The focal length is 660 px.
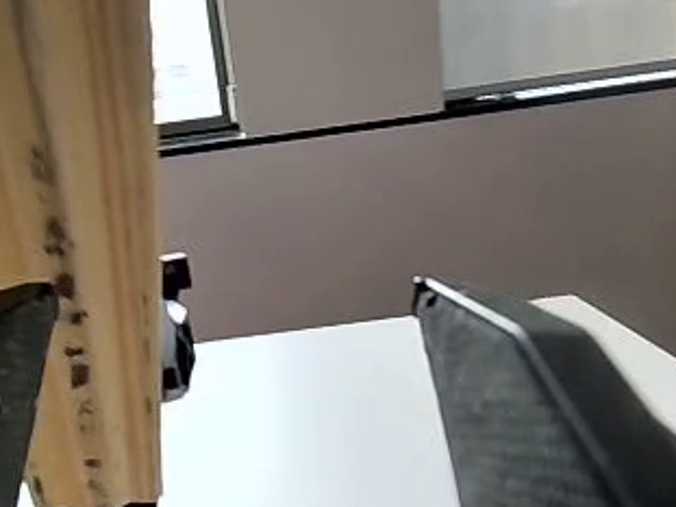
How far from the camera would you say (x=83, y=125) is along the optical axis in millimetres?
117

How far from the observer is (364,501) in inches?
23.72

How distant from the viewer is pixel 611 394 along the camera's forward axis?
6.8 centimetres

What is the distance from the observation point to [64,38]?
0.110 metres

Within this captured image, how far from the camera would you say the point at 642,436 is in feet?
0.209

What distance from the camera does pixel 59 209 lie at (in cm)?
12.2

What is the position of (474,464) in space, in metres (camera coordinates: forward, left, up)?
(0.085, -0.017, -0.026)

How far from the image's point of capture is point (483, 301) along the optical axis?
0.088 metres

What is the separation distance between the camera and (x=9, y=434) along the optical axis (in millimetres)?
82

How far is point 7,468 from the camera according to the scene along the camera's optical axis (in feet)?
0.270
